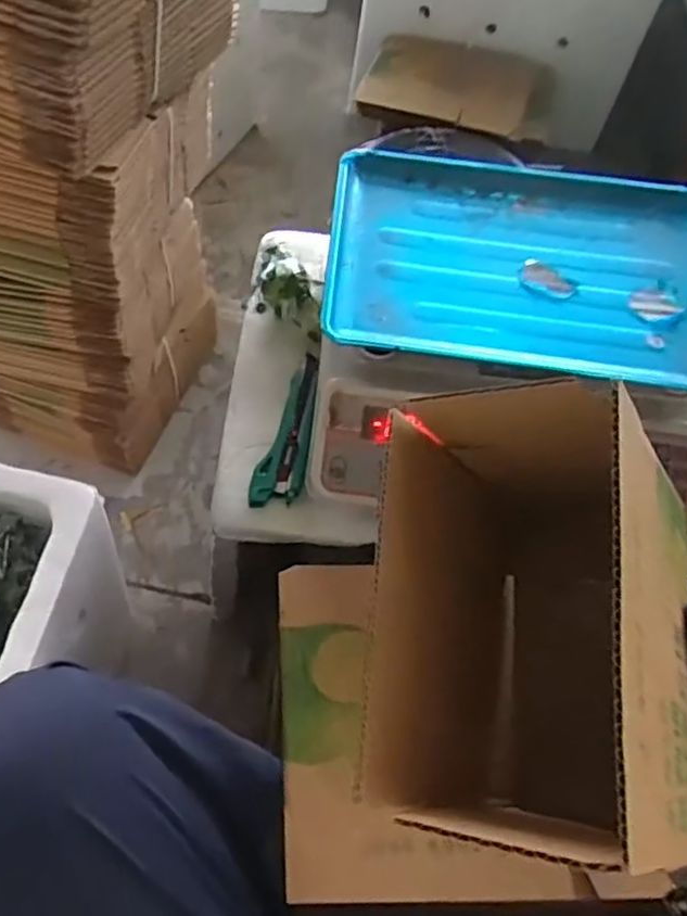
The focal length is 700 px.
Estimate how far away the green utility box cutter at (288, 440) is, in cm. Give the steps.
Opposite edges: (313, 354), (261, 507)
Real span parallel to the image plane ~ 14.0 cm
Span in the image = sqrt((313 - 261)**2 + (507 - 354)**2) = 162 px
Distance from the camera = focal length * real span / span in the image = 700 * 14.0 / 162 = 60.5 cm
